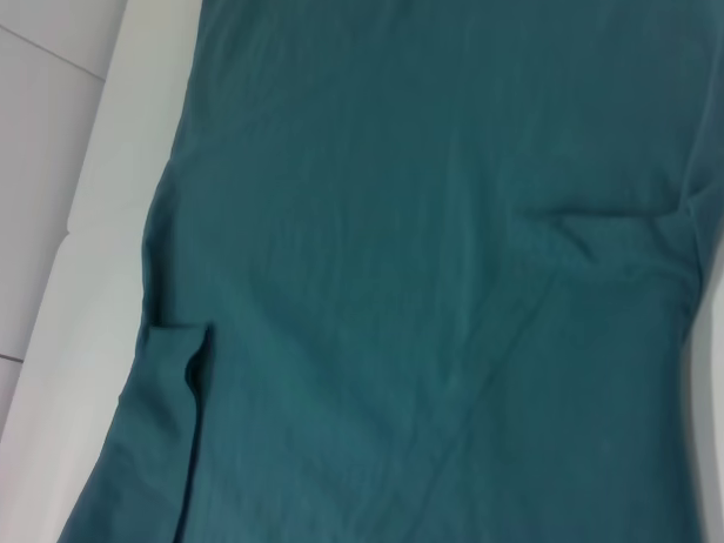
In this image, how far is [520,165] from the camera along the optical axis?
0.357 meters

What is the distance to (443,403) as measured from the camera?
342 mm

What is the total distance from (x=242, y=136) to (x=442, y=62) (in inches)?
8.72

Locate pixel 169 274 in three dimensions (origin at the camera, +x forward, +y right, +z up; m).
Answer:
(0.611, -0.164, -0.003)

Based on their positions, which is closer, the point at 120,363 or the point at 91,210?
the point at 120,363

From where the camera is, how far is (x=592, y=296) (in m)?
0.300

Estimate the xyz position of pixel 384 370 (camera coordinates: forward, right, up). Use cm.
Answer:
(38.0, 1.2, -5.3)

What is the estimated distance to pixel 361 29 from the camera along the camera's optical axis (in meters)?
0.511

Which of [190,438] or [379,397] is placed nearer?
[379,397]

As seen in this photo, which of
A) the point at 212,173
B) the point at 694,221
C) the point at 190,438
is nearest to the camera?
the point at 694,221

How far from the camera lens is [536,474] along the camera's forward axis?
292 mm

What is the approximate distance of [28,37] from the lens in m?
0.891

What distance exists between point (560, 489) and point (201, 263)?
37.1 cm

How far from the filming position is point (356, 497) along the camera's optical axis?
36.3 centimetres

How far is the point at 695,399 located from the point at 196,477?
1.082ft

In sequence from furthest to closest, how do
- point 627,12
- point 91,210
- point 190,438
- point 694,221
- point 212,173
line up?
point 91,210, point 212,173, point 190,438, point 627,12, point 694,221

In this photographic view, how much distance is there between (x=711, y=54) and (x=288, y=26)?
38.2 centimetres

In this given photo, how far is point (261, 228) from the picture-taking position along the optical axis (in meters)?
0.525

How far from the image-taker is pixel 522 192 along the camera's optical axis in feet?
1.147

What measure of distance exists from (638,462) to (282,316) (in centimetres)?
25.9

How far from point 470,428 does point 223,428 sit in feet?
0.684

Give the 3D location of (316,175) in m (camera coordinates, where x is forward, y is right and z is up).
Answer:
(0.493, -0.031, 0.066)

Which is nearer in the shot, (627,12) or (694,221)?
(694,221)
